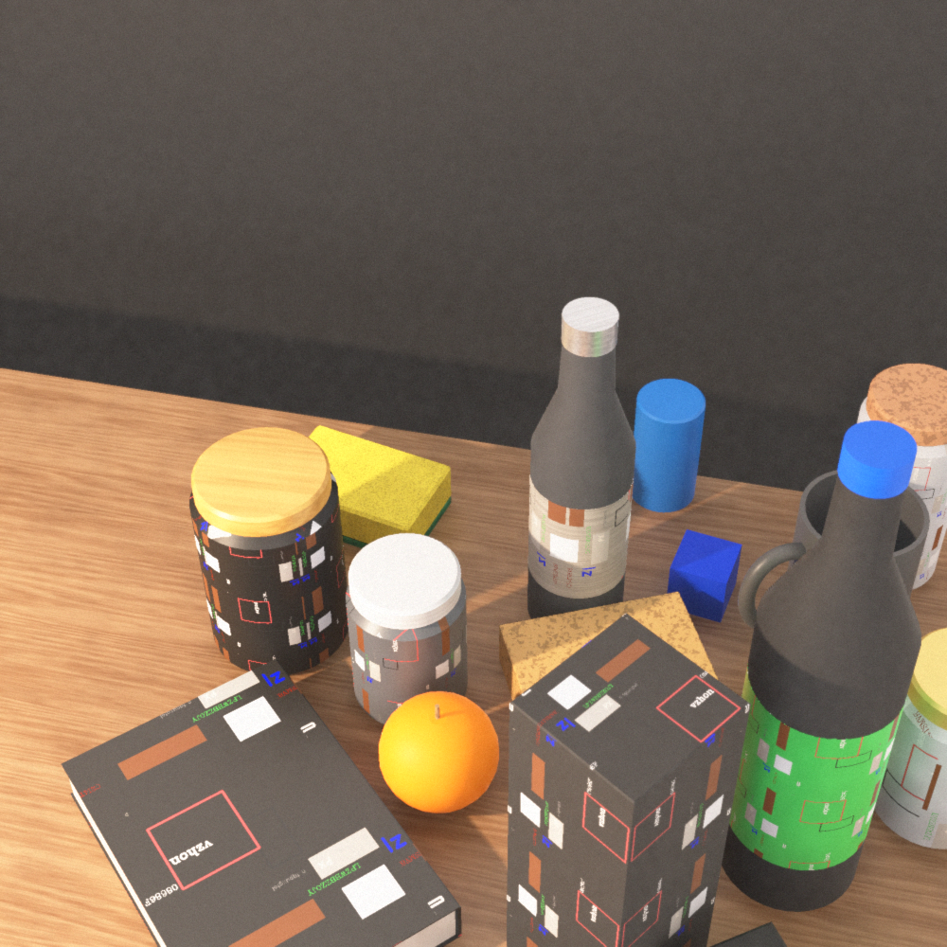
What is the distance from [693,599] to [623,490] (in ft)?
0.389

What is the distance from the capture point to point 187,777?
0.862 metres

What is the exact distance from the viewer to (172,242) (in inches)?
57.81

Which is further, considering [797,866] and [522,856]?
[797,866]

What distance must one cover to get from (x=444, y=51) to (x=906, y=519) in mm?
573

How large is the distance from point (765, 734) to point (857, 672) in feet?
0.228

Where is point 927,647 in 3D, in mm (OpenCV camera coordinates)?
(236, 90, 815)

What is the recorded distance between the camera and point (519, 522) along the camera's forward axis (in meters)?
1.044

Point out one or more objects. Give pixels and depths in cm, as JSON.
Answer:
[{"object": "block", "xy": [705, 574], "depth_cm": 96.0}]

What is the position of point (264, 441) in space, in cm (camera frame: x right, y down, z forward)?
(-12.0, -1.8, 90.3)

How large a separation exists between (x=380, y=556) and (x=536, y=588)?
0.121 meters

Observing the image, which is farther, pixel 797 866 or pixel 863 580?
pixel 797 866

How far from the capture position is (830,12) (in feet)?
3.832

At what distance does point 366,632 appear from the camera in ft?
2.841

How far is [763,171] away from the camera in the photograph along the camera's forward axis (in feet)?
4.172

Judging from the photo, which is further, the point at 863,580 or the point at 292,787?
the point at 292,787

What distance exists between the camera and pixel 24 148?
4.703 ft

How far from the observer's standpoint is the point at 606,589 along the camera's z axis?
943 mm
